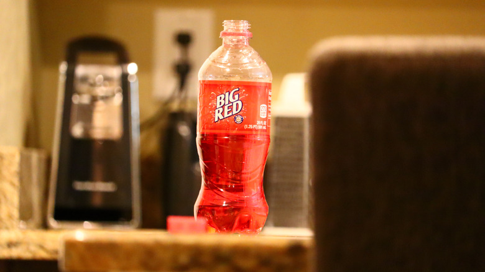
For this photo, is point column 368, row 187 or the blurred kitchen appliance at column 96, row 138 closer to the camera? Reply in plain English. Point column 368, row 187 is in front.
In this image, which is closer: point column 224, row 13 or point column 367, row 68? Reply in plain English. Point column 367, row 68 is closer to the camera.
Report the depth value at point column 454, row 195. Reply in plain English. 54.5 centimetres.
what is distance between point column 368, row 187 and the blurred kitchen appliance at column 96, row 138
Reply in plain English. The distance is about 65.0 centimetres.
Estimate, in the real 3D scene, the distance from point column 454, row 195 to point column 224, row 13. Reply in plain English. I'd say 83.2 centimetres.
